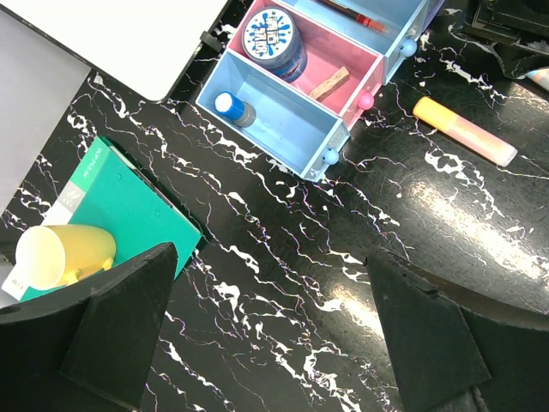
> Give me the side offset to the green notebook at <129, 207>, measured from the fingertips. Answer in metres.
Left: 0.215 metres
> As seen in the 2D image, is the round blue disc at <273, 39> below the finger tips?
No
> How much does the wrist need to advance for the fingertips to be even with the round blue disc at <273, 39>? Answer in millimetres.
About 308 millimetres
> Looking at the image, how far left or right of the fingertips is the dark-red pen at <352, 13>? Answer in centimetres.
Right: 9.5 centimetres
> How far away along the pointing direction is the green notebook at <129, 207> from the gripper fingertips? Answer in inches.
About 9.4 inches
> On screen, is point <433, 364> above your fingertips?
No
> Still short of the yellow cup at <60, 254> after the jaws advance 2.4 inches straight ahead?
Yes
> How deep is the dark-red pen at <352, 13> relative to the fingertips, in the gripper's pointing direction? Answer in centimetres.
About 37.3 centimetres
